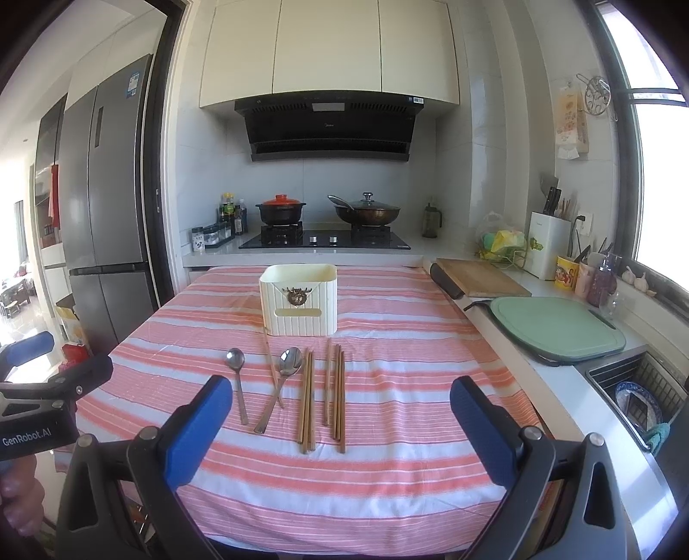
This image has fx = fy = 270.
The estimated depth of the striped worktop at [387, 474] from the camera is 26.4 cm.
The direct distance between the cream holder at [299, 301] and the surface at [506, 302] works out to 49.1 cm.
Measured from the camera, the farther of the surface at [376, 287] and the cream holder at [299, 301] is the surface at [376, 287].
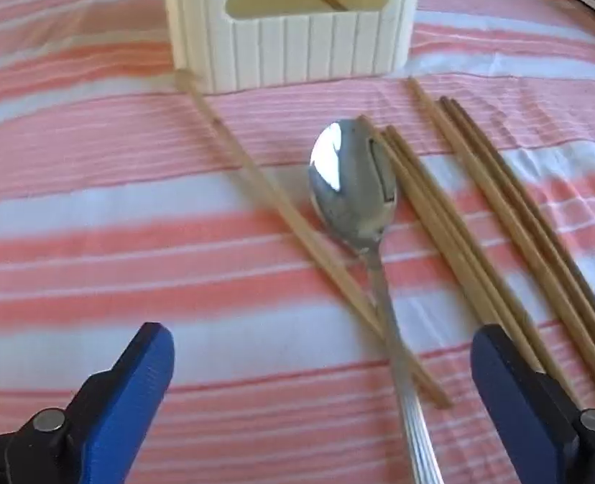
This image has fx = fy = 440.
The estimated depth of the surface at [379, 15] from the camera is 24.3 cm.
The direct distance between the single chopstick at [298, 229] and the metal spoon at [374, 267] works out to 3.7 cm.
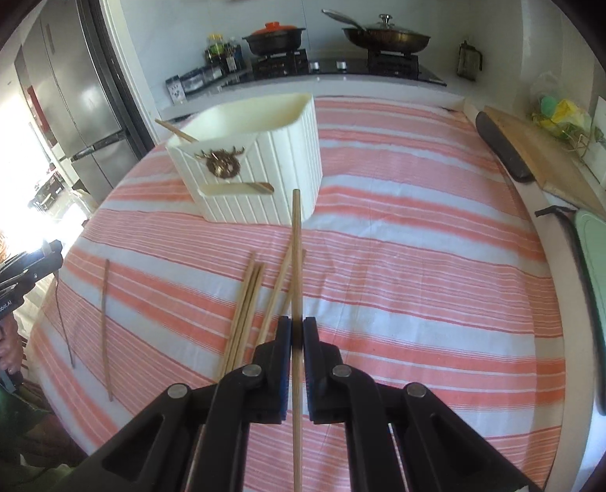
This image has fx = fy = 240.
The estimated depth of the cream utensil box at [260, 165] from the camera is 22.4 cm.
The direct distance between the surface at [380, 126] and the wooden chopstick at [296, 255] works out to 41.5 cm.
